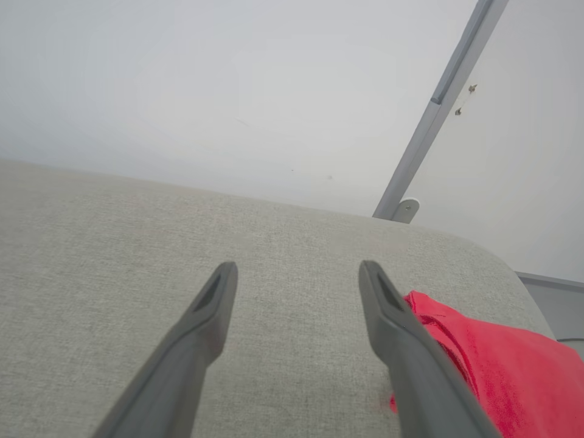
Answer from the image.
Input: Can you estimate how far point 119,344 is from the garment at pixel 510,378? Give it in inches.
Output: About 10.4in.
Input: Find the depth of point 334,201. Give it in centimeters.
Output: About 56.4cm.
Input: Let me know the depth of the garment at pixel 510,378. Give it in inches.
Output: About 7.6in.
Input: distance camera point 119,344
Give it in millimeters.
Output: About 205mm.
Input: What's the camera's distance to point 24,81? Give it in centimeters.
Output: About 40.0cm.
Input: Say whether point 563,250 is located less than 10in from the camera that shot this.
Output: No.
